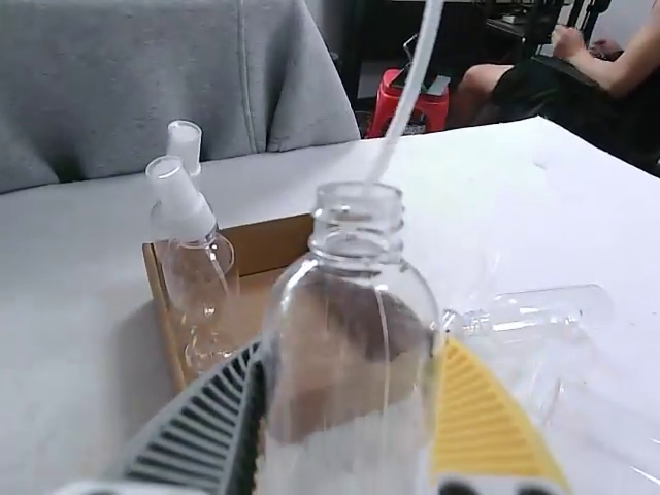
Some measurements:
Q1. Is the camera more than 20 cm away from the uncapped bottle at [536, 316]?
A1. Yep

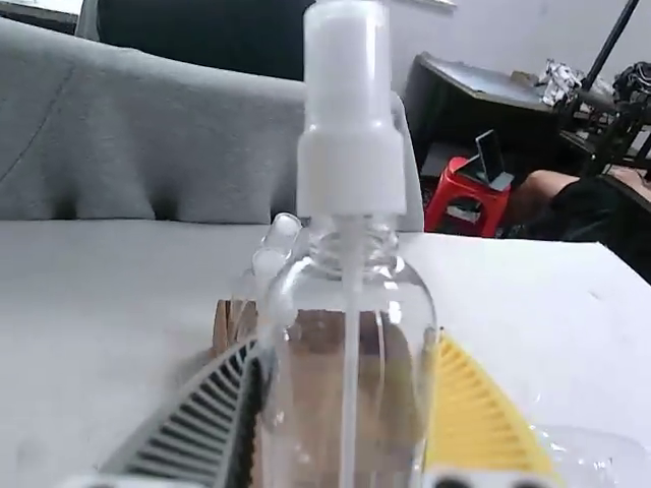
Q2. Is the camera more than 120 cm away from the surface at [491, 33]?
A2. Yep

